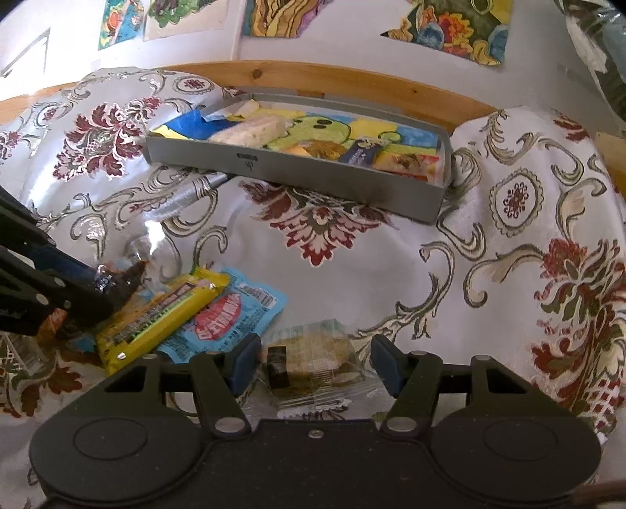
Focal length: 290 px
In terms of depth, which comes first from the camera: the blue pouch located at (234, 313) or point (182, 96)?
the blue pouch located at (234, 313)
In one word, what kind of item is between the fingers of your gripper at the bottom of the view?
Packet
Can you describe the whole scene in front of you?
A pale cloth with a red floral and scroll pattern is spread out, with a yellow bar, a blue packet and a clear wrapped item lying on it. Behind them is a shallow grey box holding several small items, with a wooden edge and colourful pictures on the wall beyond. My black gripper is in the foreground, and another black device reaches in from the left.
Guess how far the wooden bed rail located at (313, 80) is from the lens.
around 42.5 centimetres
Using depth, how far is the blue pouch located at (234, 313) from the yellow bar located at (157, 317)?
around 5.3 centimetres
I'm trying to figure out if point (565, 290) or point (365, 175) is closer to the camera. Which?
point (565, 290)
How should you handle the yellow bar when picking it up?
Grip gently across its narrow width
